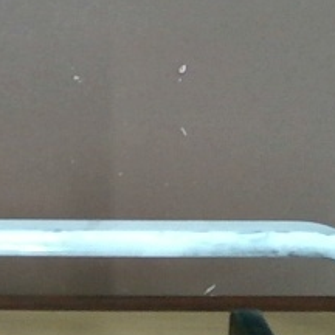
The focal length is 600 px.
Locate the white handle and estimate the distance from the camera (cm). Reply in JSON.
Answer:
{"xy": [80, 242], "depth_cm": 19.4}

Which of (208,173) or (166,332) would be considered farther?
(208,173)

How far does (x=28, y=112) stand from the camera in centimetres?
30.9

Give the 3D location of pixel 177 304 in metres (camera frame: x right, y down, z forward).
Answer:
(0.003, 0.049, 0.224)

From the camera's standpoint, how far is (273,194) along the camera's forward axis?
1.088ft

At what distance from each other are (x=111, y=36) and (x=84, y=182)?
7.8 centimetres

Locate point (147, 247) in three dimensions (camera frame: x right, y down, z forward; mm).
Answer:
(-7, 25, 197)

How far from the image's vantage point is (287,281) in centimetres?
34.2

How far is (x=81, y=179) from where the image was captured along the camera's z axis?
31.9cm

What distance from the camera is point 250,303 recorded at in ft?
0.81

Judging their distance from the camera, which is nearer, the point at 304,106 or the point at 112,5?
the point at 112,5

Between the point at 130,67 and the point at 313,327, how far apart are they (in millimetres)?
159

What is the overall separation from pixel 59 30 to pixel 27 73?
2.8 centimetres

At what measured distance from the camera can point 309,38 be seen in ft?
1.04

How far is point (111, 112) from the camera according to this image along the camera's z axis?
313 millimetres

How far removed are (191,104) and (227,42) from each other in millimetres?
37

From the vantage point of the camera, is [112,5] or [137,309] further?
[112,5]

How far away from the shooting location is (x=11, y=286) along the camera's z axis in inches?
12.85
